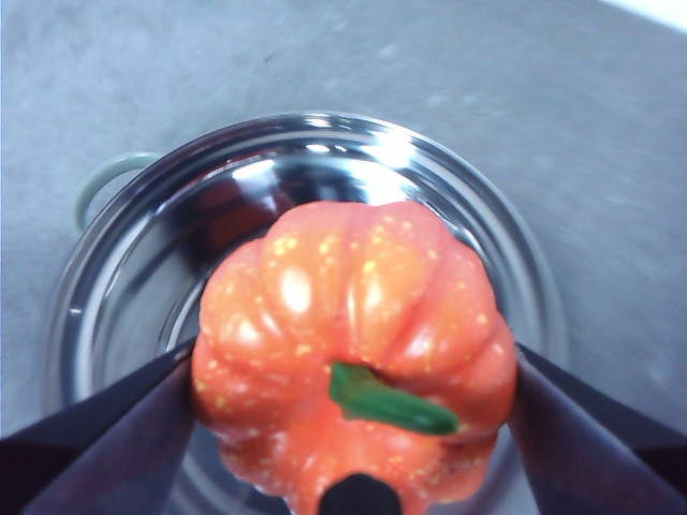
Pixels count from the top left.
The segment joining point 118,474 and the orange-red pumpkin at 354,343 has a length of 5.2 cm.
The estimated depth of the orange-red pumpkin at 354,343 from the camera is 10.1 cm.
Point 578,354 is at a depth of 34.5 cm.
Relative to the camera, point 455,385 sits at a depth of 10.6 cm.
Point 4,44 appears at a camera distance of 52.4 cm.
